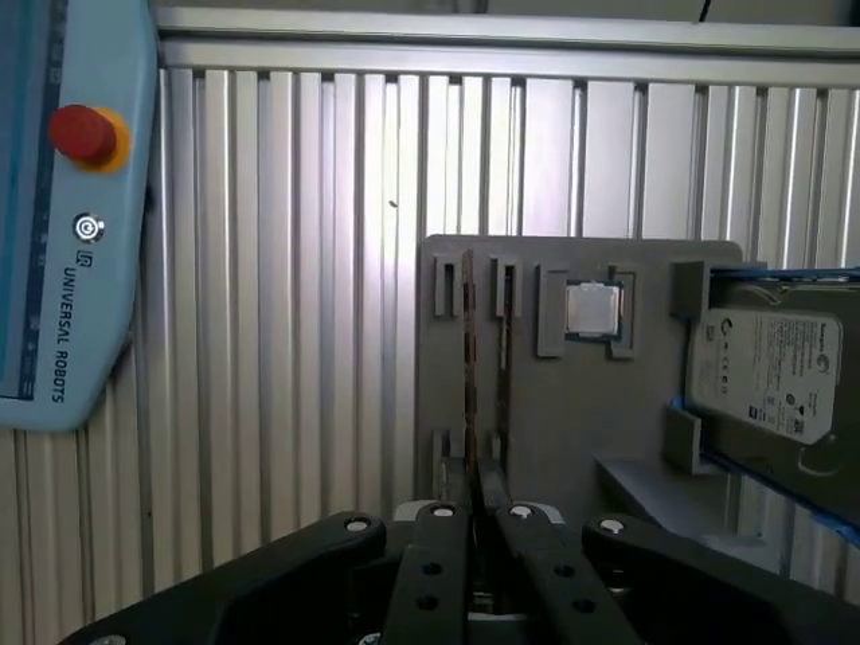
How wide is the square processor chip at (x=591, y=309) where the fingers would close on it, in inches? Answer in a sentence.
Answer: The square processor chip at (x=591, y=309) measures 1.3 in across.
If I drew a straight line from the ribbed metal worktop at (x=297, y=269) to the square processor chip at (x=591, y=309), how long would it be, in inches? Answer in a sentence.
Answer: Taking depth into account, the ribbed metal worktop at (x=297, y=269) and the square processor chip at (x=591, y=309) are 7.4 in apart.
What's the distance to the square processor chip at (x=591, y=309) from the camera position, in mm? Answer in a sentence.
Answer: Measured from the camera, the square processor chip at (x=591, y=309) is 330 mm away.
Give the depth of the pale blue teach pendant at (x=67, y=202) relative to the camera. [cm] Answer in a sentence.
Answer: The camera sees the pale blue teach pendant at (x=67, y=202) at a depth of 29.8 cm.
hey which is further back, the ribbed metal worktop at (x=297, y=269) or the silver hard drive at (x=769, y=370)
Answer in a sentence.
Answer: When the ribbed metal worktop at (x=297, y=269) and the silver hard drive at (x=769, y=370) are compared by camera distance, the farther is the ribbed metal worktop.
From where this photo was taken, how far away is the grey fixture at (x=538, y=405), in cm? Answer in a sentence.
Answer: The grey fixture at (x=538, y=405) is at a depth of 34.2 cm.
